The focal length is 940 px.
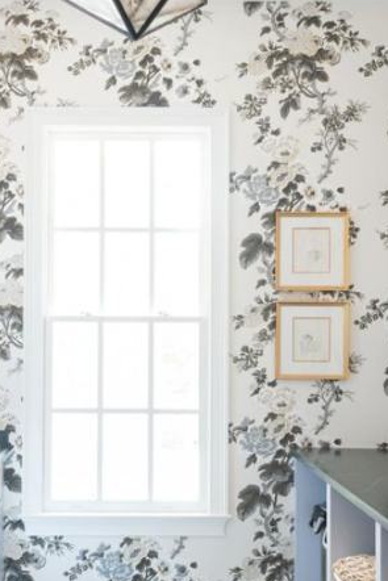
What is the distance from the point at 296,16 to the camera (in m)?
4.00

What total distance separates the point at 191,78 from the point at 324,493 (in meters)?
1.82

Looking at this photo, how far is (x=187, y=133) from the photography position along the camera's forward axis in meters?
4.00

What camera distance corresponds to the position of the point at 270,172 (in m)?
3.97

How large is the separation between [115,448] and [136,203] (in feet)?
3.44

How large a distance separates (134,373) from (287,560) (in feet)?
3.30

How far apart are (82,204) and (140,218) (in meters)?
0.25

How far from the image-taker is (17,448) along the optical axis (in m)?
3.90

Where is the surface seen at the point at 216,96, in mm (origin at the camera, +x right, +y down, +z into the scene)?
(94, -818, 3963)

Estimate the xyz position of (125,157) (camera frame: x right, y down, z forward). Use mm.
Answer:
(-293, -572, 4009)

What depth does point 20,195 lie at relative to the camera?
390 centimetres

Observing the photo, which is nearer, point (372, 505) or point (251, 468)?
point (372, 505)

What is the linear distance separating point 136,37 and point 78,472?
2421 millimetres

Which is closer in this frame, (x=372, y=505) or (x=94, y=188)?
(x=372, y=505)

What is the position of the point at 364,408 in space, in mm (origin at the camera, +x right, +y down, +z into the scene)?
(717, 494, 3987)

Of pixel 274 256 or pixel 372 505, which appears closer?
pixel 372 505

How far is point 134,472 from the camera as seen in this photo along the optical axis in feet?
13.0

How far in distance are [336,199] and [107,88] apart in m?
1.07

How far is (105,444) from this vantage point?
156 inches

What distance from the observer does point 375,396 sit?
157 inches

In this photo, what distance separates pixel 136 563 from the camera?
3926 millimetres
